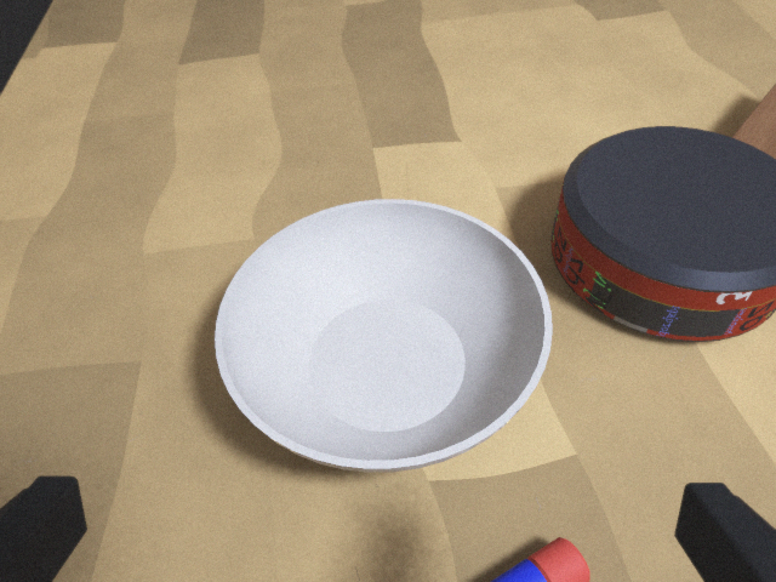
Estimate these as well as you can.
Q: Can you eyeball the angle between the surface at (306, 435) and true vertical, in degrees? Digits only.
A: 40
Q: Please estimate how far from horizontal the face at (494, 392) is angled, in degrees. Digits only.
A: 46
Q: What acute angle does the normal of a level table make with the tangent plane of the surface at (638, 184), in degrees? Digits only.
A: 90
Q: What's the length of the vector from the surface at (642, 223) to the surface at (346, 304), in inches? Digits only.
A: 4.2
